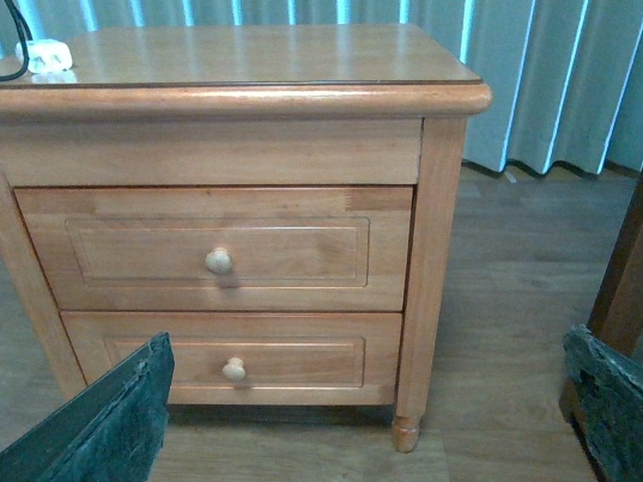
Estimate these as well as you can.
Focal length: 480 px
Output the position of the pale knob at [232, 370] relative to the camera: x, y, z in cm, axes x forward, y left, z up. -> (53.8, 10.2, -15.0)
